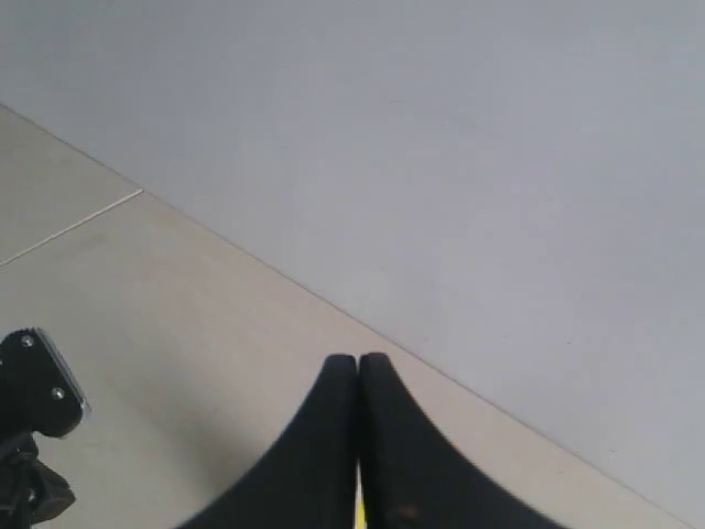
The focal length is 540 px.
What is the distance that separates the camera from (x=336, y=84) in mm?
584

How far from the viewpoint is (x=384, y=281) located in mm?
713

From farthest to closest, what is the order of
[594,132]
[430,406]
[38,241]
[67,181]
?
[67,181] > [38,241] > [430,406] > [594,132]

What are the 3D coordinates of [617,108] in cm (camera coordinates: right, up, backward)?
(20.9, 10.5, -42.9)

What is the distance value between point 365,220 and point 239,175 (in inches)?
8.71

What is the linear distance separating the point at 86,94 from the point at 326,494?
3.322ft

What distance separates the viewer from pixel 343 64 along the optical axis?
565 mm

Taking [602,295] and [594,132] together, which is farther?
[602,295]

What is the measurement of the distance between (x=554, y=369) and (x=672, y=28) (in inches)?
14.72

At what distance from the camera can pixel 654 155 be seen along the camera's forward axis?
43.1cm

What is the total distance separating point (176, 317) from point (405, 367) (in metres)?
0.339

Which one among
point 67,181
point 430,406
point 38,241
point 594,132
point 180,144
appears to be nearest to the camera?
point 594,132

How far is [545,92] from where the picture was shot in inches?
17.92

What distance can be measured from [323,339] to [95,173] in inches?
23.16

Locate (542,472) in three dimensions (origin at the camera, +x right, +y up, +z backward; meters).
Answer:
(0.226, -0.270, -0.645)

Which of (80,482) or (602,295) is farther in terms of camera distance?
(80,482)

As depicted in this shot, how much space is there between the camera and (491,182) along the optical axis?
532mm

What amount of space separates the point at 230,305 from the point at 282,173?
22.8 cm

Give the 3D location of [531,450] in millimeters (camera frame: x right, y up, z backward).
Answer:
(220, -252, -665)

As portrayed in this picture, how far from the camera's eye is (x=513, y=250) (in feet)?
1.840

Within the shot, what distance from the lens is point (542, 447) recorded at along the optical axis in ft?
2.191

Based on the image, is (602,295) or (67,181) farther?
(67,181)

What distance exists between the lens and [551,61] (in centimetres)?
43.9
